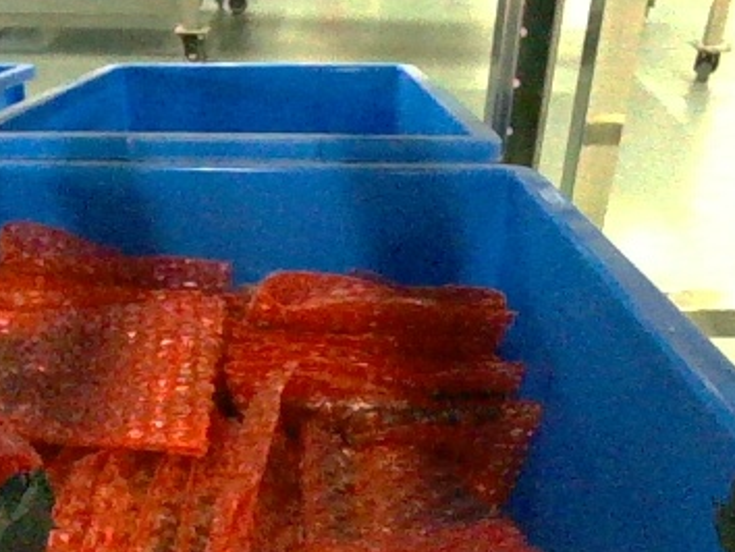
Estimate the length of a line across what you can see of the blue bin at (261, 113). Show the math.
Real size ≈ 35.1 cm
Endpoints: (1, 113), (470, 113)
Apparent size = 470 - 1 = 469 px
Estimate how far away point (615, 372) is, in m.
0.308
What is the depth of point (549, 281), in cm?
40.1
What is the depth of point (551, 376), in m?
0.386
